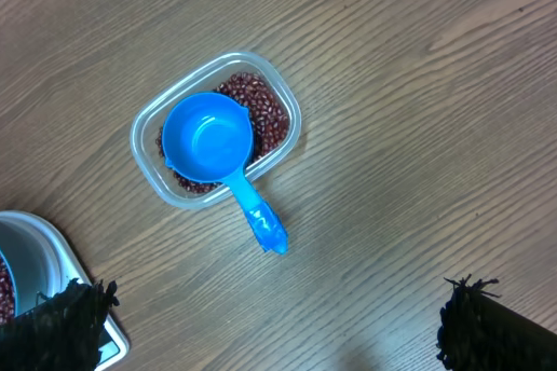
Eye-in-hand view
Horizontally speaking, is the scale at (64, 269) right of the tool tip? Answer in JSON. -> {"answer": false}
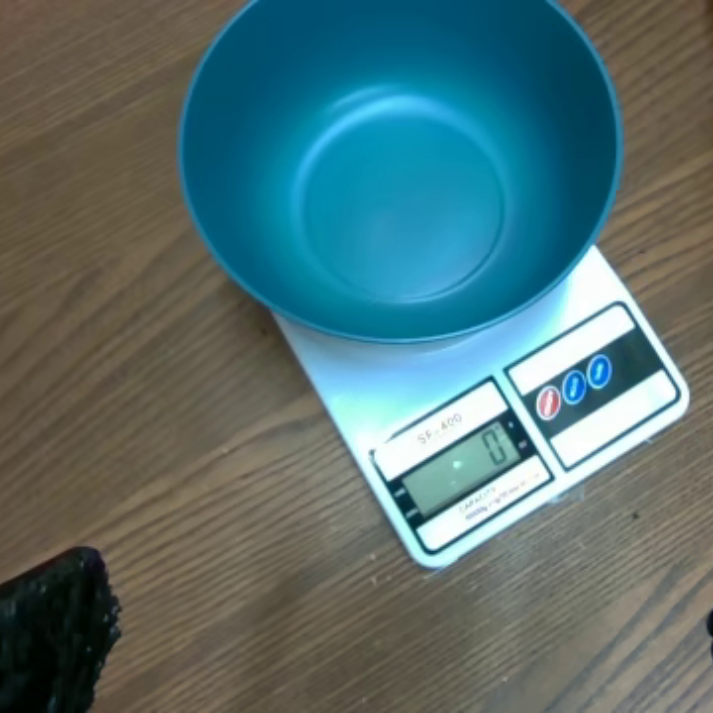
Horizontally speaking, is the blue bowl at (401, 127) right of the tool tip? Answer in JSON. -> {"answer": false}
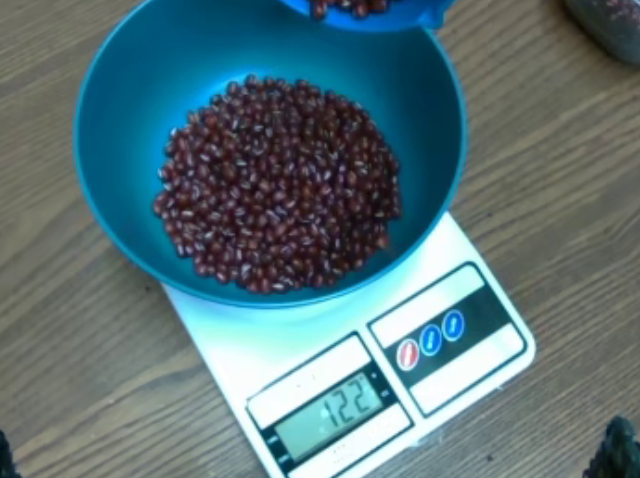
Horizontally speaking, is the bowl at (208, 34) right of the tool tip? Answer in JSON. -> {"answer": false}
